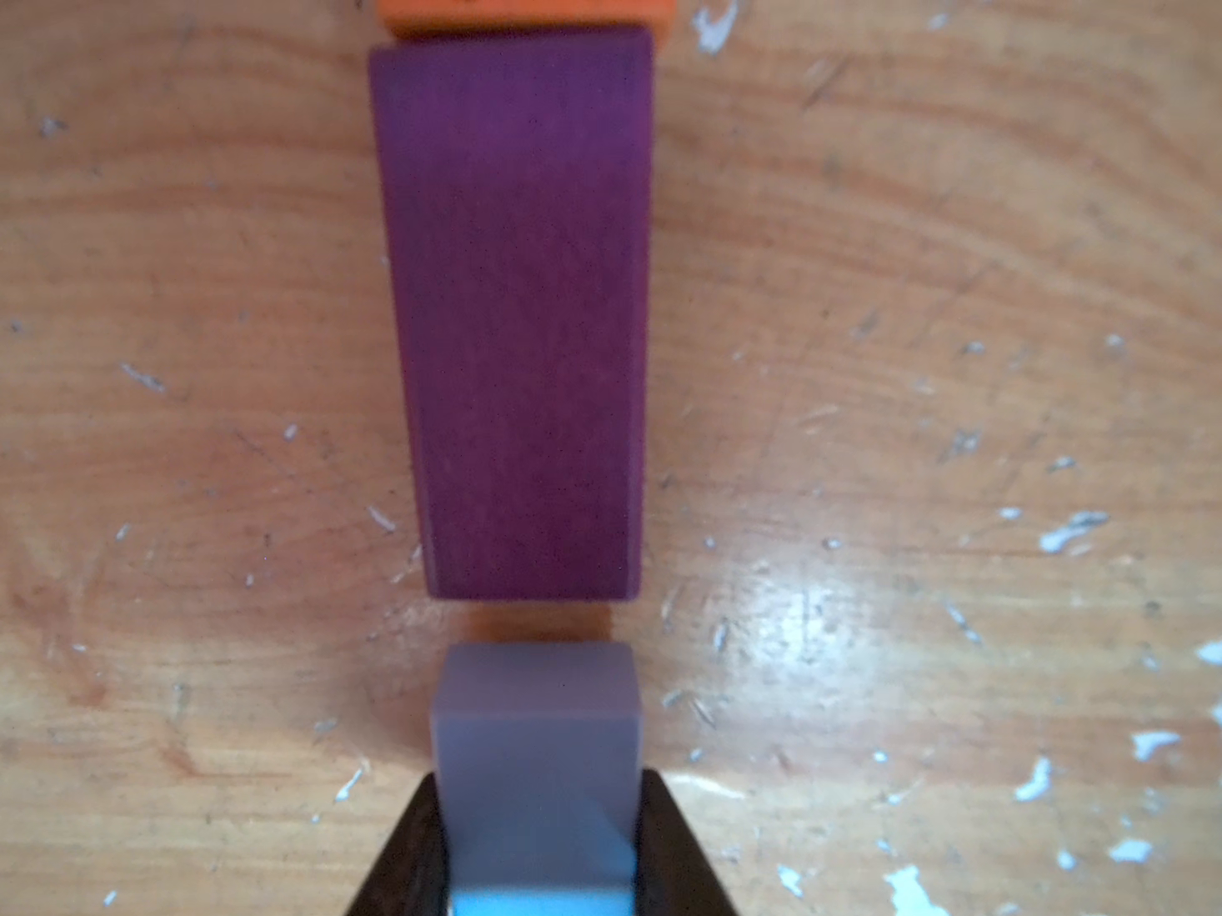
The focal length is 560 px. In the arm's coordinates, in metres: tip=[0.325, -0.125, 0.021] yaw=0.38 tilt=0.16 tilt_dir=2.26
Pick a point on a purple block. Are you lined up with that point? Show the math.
Purple block: at (549, 494)
Where the gripper would land: (540, 799)
Offset right in the image ~ 0.002 m
Offset up in the image ~ 0.055 m
Image right, in the arm's axes = (cos(yaw), sin(yaw)) = (cos(0.38), sin(0.38)) = (0.929, 0.371)
Image up, in the arm's axes = (-sin(yaw), cos(yaw)) = (-0.371, 0.929)
Move = offset right * image right + offset up * image up = 0.002 * (0.929, 0.371) + 0.055 * (-0.371, 0.929) = (-0.019, 0.052) m
Goal = tip + move = (0.325, -0.125) + (-0.019, 0.052) = (0.306, -0.073) m
Length of the move = sqrt((-0.019)**2 + 0.052**2) = 0.055 m
Lined up (within 0.02 m)? 0.055 >= 0.02, so no
